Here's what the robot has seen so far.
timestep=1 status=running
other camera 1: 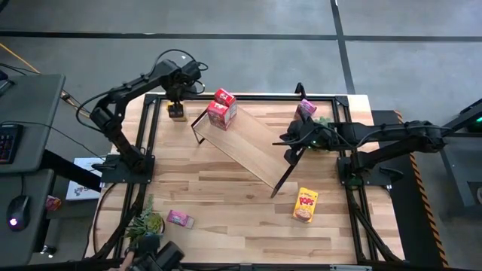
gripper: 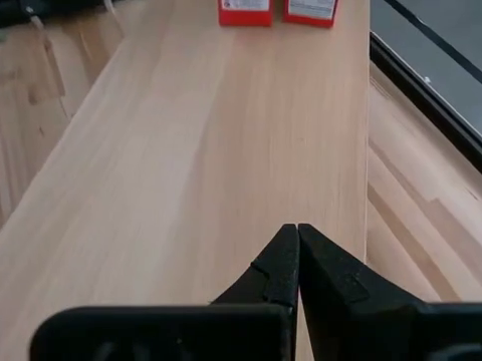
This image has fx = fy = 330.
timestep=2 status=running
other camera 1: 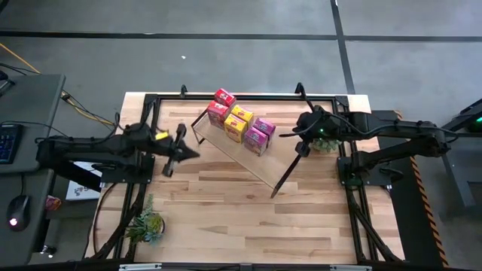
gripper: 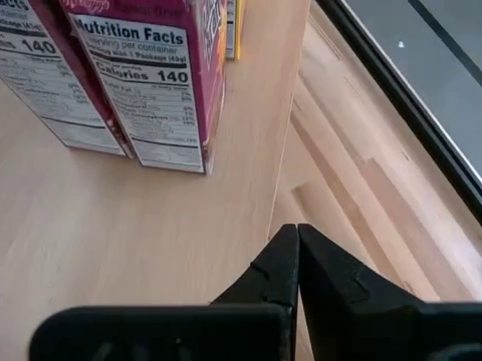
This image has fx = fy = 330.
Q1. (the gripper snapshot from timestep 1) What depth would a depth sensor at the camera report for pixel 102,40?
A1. 49.9 cm

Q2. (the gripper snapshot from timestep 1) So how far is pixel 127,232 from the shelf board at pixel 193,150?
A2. 6.2 cm

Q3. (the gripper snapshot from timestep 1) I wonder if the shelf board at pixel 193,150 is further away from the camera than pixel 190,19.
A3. Nope

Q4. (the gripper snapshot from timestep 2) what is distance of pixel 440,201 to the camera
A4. 36.1 cm

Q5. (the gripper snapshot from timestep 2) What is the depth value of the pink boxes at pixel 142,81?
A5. 12.5 cm

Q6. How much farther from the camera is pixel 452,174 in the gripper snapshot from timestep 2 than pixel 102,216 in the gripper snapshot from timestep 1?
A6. 18.1 cm

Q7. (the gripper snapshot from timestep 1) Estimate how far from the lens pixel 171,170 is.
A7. 20.3 cm

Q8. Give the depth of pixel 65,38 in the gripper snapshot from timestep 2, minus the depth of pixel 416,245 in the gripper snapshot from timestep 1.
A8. -19.8 cm

